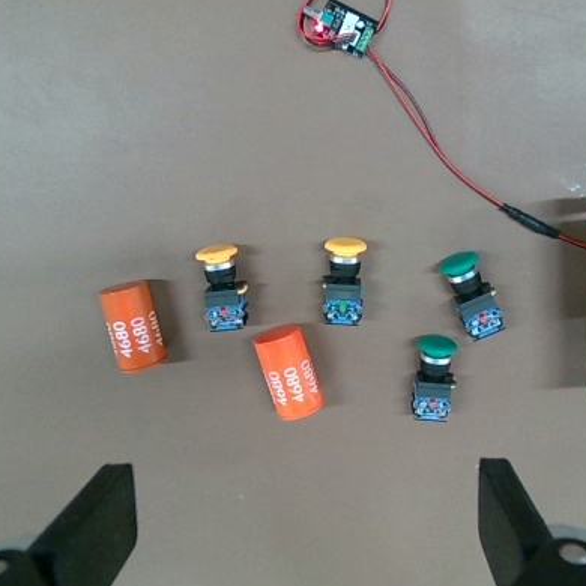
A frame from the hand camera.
If the yellow button @ (340, 247) were pushed toward the left edge of the photo, would it get horizontally farther from the orange cylinder @ (134, 331)?
Answer: no
Relative to the orange cylinder @ (134, 331), which way, right or left in the camera view, is the gripper's sideways misalignment?
Answer: right
If the arm must grab whichever item is horizontally nearer the left edge of the image, which does it take, the yellow button @ (340, 247) or the green button @ (454, 266)?
Answer: the yellow button
